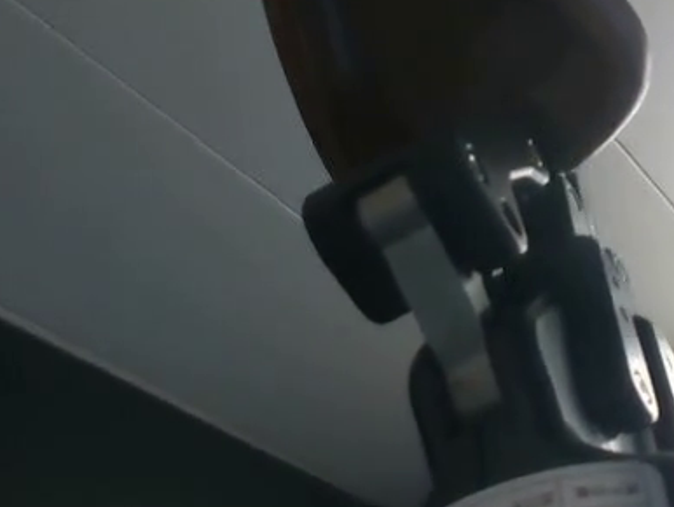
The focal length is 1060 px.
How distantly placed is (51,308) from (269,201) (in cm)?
21.7

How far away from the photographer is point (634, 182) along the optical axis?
2.691ft

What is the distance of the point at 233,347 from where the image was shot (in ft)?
3.10

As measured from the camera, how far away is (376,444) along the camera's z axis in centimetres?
108.0

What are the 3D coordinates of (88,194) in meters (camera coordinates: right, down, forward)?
(-0.182, -0.043, 0.797)

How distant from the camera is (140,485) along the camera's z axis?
920 millimetres

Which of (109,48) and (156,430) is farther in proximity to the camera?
(156,430)

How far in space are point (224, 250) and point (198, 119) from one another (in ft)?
0.45

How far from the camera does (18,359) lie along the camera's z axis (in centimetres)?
89.8

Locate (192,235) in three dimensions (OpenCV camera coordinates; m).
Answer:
(-0.112, -0.014, 0.836)

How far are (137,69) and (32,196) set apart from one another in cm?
14.5

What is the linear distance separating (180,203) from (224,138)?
0.238 feet

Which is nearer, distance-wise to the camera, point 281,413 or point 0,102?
point 0,102

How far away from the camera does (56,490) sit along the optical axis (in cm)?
84.4

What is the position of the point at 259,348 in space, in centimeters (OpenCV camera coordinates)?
(-6.9, 8.5, 94.9)

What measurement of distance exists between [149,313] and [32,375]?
10.8cm

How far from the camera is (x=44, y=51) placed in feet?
2.30

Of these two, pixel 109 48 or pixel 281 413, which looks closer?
pixel 109 48

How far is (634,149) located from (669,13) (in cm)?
12.2

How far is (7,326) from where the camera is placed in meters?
0.91

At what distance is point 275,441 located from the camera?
3.483 feet
